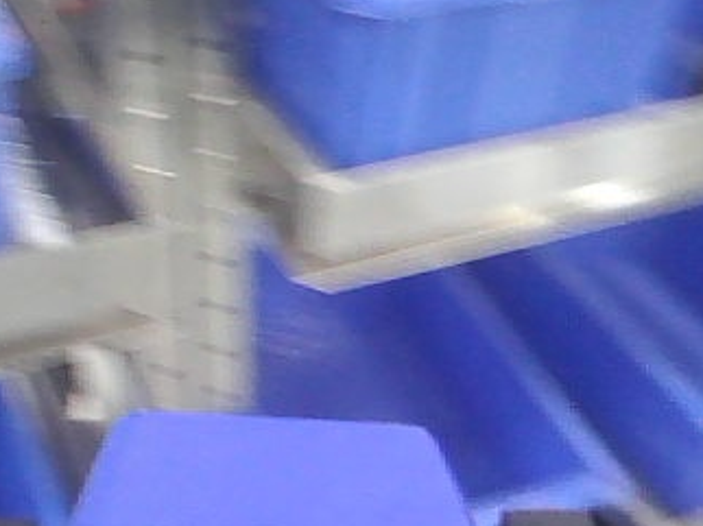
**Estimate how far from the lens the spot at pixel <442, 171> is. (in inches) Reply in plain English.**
The camera is separated from the spot at pixel <442, 171> by 36.4in.

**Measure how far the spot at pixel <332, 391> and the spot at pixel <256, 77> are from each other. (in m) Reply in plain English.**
From the spot at pixel <332, 391> to the spot at pixel <256, 77> it is 0.475m.

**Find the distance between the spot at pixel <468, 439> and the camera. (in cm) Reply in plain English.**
From the lens, the spot at pixel <468, 439> is about 144.5cm away.

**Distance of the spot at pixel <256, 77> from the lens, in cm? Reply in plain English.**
The estimated depth of the spot at pixel <256, 77> from the camera is 97.0cm.

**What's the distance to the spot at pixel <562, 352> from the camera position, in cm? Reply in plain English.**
The camera is separated from the spot at pixel <562, 352> by 156.8cm.

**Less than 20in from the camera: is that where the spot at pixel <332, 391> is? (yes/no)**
No

